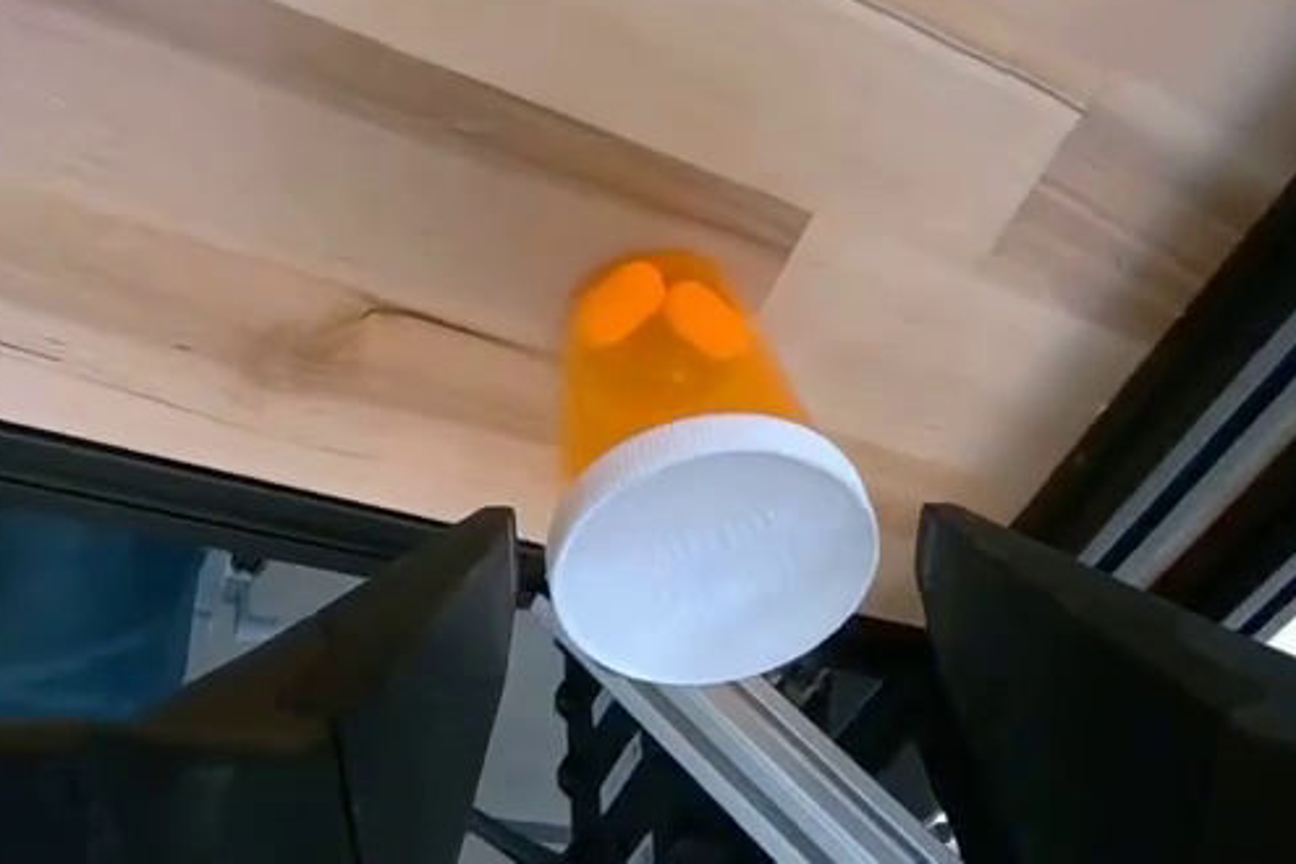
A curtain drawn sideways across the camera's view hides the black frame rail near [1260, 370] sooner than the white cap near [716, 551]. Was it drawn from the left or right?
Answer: Right
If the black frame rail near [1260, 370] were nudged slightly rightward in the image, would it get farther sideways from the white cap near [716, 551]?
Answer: Yes
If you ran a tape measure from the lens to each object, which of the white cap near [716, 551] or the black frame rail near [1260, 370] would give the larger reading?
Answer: The black frame rail
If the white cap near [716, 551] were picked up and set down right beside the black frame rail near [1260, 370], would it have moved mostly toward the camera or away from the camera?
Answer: Away from the camera
